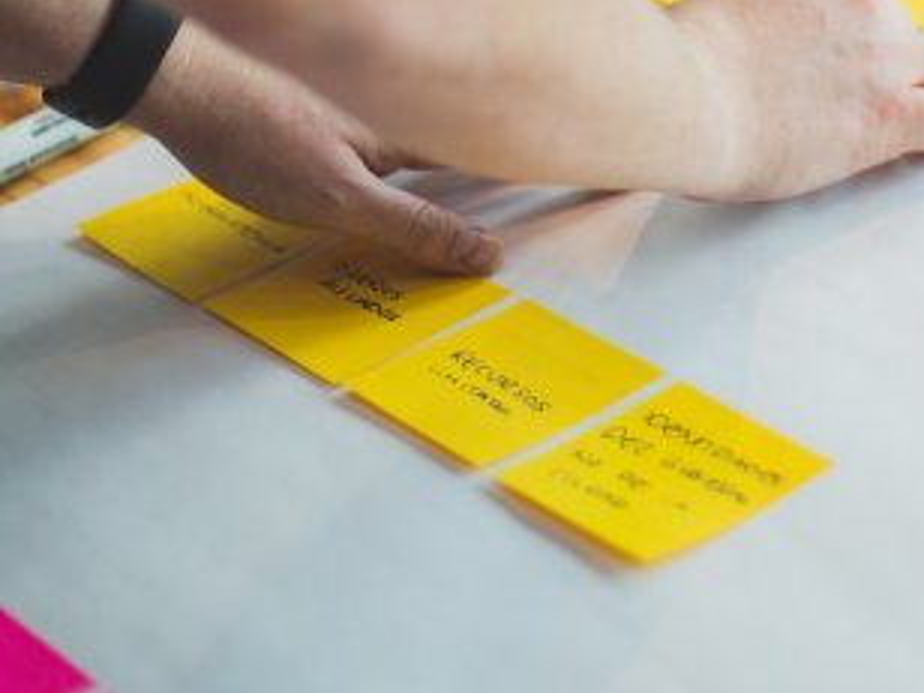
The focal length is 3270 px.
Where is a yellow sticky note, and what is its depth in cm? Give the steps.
Position in the image: (664, 475)
Edge pixels: (502, 484), (823, 457)
Apparent span = √((823 - 502)² + (484 - 457)²) = 322 px
Physical span ≈ 9.3 cm
Distance from the camera = focal length · physical span / apparent span = 3270 · 9.3 / 322 = 94.4 cm
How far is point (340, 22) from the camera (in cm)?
82.3
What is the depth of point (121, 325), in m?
1.03
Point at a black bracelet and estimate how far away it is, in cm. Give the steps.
Position in the image: (118, 61)
Edge pixels: (76, 118), (157, 4)
Apparent span = √((157 - 76)² + (118 - 4)²) = 140 px
Physical span ≈ 4.5 cm
Distance from the camera = focal length · physical span / apparent span = 3270 · 4.5 / 140 = 105.1 cm
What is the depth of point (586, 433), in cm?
96.9
